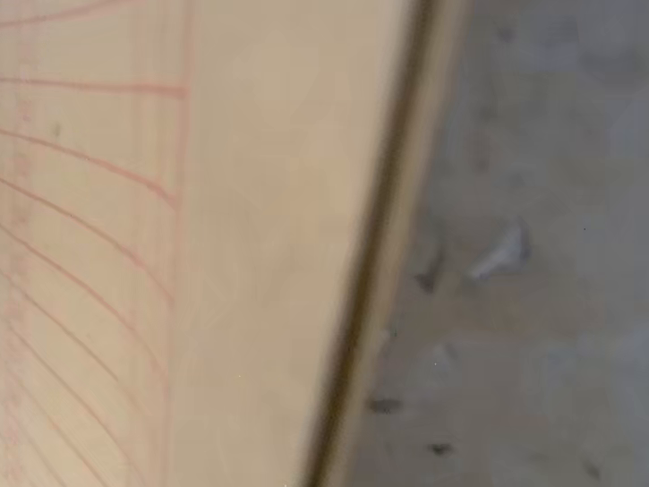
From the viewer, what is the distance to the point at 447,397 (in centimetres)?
8.0

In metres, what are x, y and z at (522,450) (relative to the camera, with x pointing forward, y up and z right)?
(0.077, -0.023, 0.022)

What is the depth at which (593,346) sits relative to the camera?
0.234 feet

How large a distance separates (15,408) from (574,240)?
0.398ft

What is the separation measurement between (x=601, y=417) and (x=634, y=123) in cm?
2.8

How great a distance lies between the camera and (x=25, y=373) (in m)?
0.13

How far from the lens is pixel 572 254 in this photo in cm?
7.1

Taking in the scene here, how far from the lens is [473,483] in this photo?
0.08 m

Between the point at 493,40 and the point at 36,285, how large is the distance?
90 millimetres

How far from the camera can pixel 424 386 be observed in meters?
0.08

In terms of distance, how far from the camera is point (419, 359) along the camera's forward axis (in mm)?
82

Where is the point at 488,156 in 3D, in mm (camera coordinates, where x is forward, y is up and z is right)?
(74, 8, 16)

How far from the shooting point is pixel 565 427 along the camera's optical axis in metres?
0.07

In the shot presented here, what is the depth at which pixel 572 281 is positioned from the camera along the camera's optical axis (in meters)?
0.07

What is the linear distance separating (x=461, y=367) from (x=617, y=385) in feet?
0.05

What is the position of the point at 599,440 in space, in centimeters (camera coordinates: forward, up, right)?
(7.2, -2.0, 2.8)
